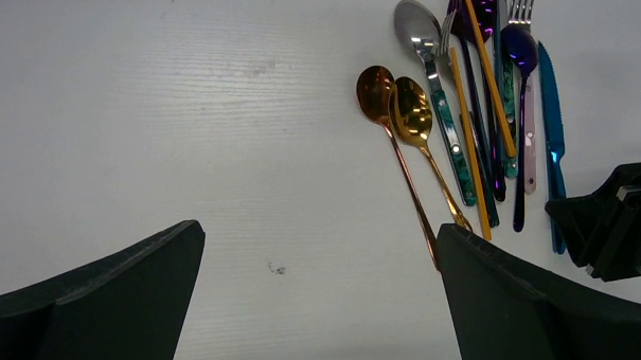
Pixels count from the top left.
Nudging the copper spoon seen at (375, 87) sideways with fingers on its left side in the camera's view: away from the gripper or toward the gripper? Answer in JSON.
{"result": "away from the gripper"}
As the camera sees it, are both 'the gripper isn't left of the teal handle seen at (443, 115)' and 'the teal handle isn't right of the gripper' true? Answer in JSON.
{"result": "no"}
In OpenGL-style texture coordinates with v = 0 at the bottom of the image, which has the greater v, the dark blue spoon seen at (519, 45) or the teal handle? Answer in JSON.
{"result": "the dark blue spoon"}
If you had to point to where the teal handle is, would you point left or right of centre? Answer in JSON.
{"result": "right"}
